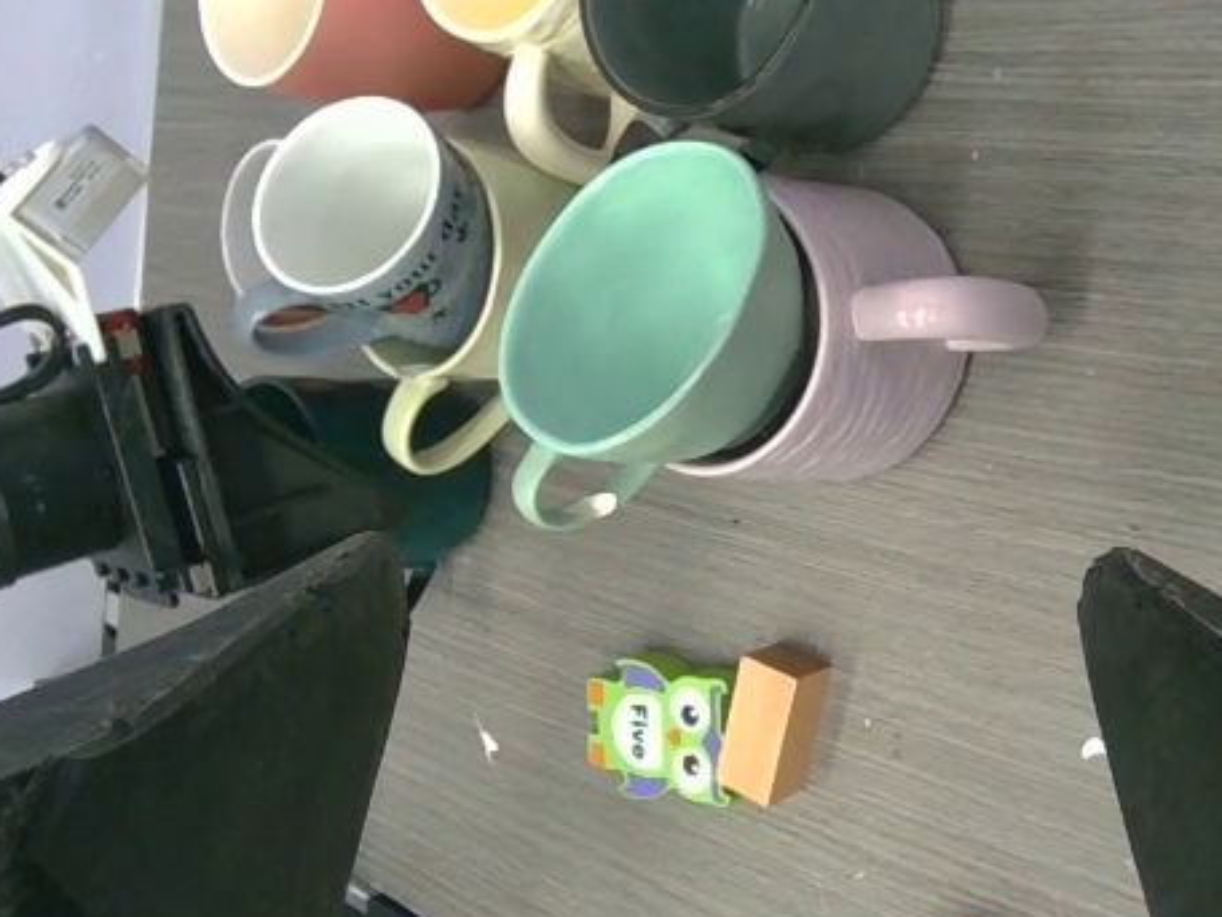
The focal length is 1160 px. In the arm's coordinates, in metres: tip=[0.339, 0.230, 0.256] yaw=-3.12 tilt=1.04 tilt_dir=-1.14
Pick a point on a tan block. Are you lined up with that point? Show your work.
Tan block: pixel (781, 685)
Spot straight below the gripper: (1195, 516)
Error right in the picture ≈ -0.136 m
Error up in the picture ≈ -0.060 m
Picture right, in the arm's axes = (cos(yaw), sin(yaw)) = (cos(-3.12), sin(-3.12)) = (-1.000, -0.022)
Picture up, in the arm's axes = (-sin(yaw), cos(yaw)) = (0.022, -1.000)
Move = error right × picture right + error up × picture up = -0.136 × (-1.000, -0.022) + (-0.060) × (0.022, -1.000) = (0.135, 0.063) m
Target = tip + move = (0.339, 0.230) + (0.135, 0.063) = (0.474, 0.293) m
Length of the move = √(0.135² + 0.063²) = 0.149 m
Lined up (within 0.02 m)? 0.149 ≥ 0.02, so no
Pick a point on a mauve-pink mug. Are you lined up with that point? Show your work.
Mauve-pink mug: pixel (907, 312)
Spot straight below the gripper: (1195, 516)
Error right in the picture ≈ -0.057 m
Error up in the picture ≈ 0.057 m
Picture right, in the arm's axes = (cos(yaw), sin(yaw)) = (cos(-3.12), sin(-3.12)) = (-1.000, -0.022)
Picture up, in the arm's axes = (-sin(yaw), cos(yaw)) = (0.022, -1.000)
Move = error right × picture right + error up × picture up = -0.057 × (-1.000, -0.022) + 0.057 × (0.022, -1.000) = (0.058, -0.056) m
Target = tip + move = (0.339, 0.230) + (0.058, -0.056) = (0.397, 0.174) m
Length of the move = √(0.058² + (-0.056)²) = 0.081 m
Lined up (within 0.02 m)? 0.081 ≥ 0.02, so no
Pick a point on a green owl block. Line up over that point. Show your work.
Green owl block: pixel (655, 701)
Spot straight below the gripper: (1195, 516)
Error right in the picture ≈ -0.199 m
Error up in the picture ≈ -0.074 m
Picture right, in the arm's axes = (cos(yaw), sin(yaw)) = (cos(-3.12), sin(-3.12)) = (-1.000, -0.022)
Picture up, in the arm's axes = (-sin(yaw), cos(yaw)) = (0.022, -1.000)
Move = error right × picture right + error up × picture up = -0.199 × (-1.000, -0.022) + (-0.074) × (0.022, -1.000) = (0.197, 0.078) m
Target = tip + move = (0.339, 0.230) + (0.197, 0.078) = (0.536, 0.308) m
Length of the move = √(0.197² + 0.078²) = 0.212 m
Lined up before moving (within 0.02 m)? 0.212 ≥ 0.02, so no
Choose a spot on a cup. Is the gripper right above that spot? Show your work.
Cup: pixel (322, 30)
Spot straight below the gripper: (1195, 516)
Error right in the picture ≈ -0.274 m
Error up in the picture ≈ 0.174 m
Picture right, in the arm's axes = (cos(yaw), sin(yaw)) = (cos(-3.12), sin(-3.12)) = (-1.000, -0.022)
Picture up, in the arm's axes = (-sin(yaw), cos(yaw)) = (0.022, -1.000)
Move = error right × picture right + error up × picture up = -0.274 × (-1.000, -0.022) + 0.174 × (0.022, -1.000) = (0.278, -0.168) m
Target = tip + move = (0.339, 0.230) + (0.278, -0.168) = (0.617, 0.062) m
Length of the move = √(0.278² + (-0.168)²) = 0.325 m
Lined up (within 0.02 m)? 0.325 ≥ 0.02, so no
